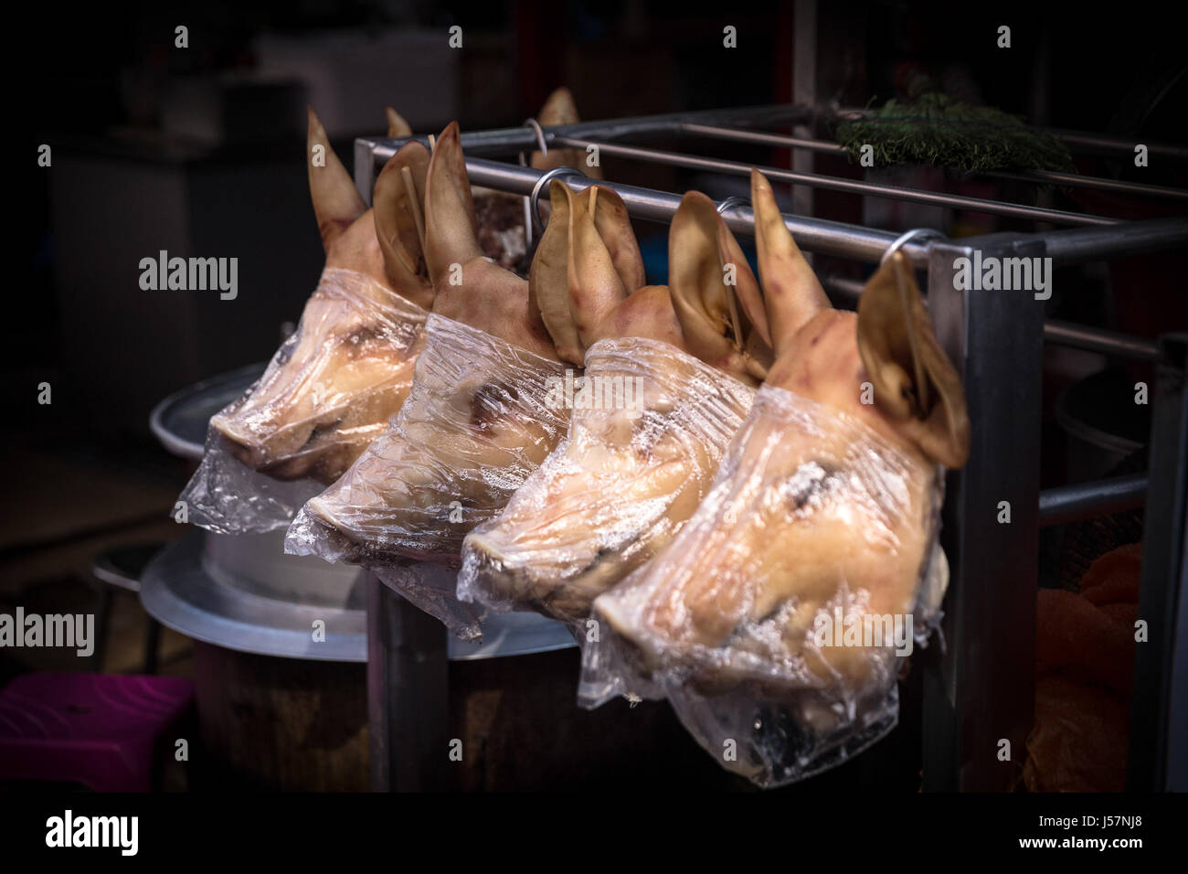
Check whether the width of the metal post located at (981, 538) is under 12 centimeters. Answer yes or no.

Yes.

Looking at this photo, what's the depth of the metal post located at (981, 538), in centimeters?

170.2

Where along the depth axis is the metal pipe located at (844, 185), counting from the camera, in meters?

1.957

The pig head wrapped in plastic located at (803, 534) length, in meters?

0.445

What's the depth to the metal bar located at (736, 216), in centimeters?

184.2

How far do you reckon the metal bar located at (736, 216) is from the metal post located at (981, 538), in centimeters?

38.0

